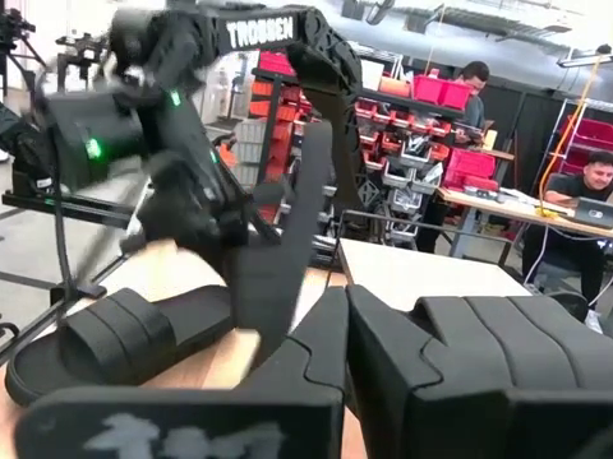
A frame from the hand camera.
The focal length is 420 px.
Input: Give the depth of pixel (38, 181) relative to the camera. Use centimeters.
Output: Maybe 71.2 cm.
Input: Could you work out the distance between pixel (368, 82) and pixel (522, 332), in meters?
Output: Straight line: 2.013 m.
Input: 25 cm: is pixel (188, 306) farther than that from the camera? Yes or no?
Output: Yes.
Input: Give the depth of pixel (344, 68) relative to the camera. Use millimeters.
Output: The depth is 523 mm.
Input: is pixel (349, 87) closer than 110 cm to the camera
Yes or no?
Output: Yes.
